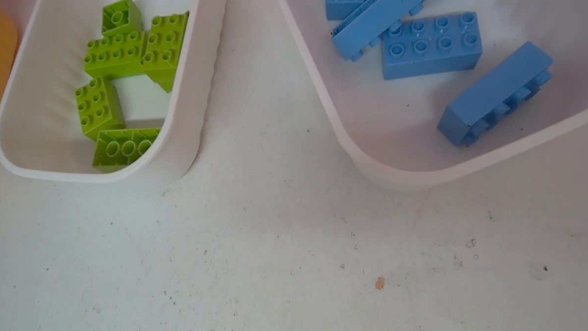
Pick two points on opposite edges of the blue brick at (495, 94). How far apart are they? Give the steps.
Actual span ≈ 2.7 cm
Edges: (482, 77), (510, 113)
Span in pixels = √((510 − 482)² + (113 − 77)²) = 46 px
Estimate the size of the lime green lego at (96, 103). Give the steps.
Actual span ≈ 4.8 cm
Edges: (90, 81), (105, 130)
Span in pixels = √((105 − 90)² + (130 − 81)²) = 51 px
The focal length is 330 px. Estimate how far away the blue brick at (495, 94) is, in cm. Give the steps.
Distance from the camera = focal length × actual span / span in pixels = 330 × 2.7 / 46 = 19.4 cm
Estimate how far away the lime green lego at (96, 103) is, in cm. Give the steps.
Distance from the camera = focal length × actual span / span in pixels = 330 × 4.8 / 51 = 31.1 cm
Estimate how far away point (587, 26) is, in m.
0.19
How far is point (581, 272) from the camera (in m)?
0.20
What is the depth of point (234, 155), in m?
0.28
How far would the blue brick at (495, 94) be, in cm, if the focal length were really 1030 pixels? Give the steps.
Distance from the camera = focal length × actual span / span in pixels = 1030 × 2.7 / 46 = 60.5 cm
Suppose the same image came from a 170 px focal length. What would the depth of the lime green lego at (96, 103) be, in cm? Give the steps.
Distance from the camera = focal length × actual span / span in pixels = 170 × 4.8 / 51 = 16.0 cm
